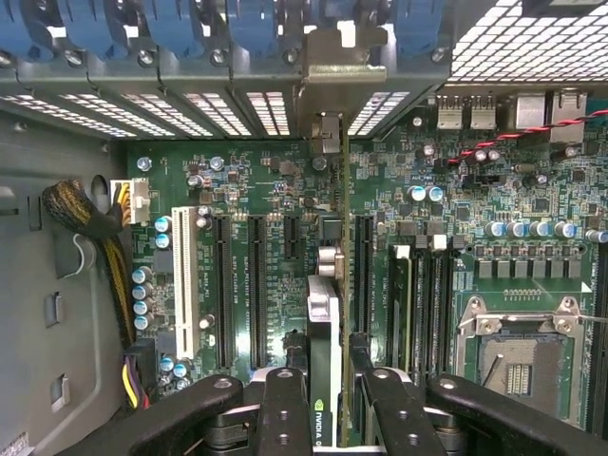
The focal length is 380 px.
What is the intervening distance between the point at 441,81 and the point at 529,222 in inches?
5.79

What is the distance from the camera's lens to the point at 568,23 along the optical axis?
0.114 m

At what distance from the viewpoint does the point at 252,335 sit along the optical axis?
0.221 metres

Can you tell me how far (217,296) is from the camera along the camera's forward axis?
0.717 feet

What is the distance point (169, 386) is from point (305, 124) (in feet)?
0.566

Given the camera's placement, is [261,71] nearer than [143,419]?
No

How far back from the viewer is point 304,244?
21.7 cm

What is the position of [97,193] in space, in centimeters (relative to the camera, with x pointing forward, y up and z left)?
(19.8, 2.1, 11.0)

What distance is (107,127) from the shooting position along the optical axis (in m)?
0.173

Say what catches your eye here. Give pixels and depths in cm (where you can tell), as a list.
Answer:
- green motherboard (256,180): 21.5 cm
- gpu (321,313)

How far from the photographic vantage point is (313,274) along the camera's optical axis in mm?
219

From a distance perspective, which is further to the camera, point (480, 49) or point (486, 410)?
point (480, 49)

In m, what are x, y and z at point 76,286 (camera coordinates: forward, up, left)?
(0.179, -0.026, 0.109)

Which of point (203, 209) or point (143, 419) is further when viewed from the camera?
point (203, 209)

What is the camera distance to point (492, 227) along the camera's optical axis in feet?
0.687

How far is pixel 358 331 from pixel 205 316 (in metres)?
0.090

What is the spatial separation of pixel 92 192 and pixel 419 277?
0.609ft

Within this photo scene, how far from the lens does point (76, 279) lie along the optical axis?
0.179 m
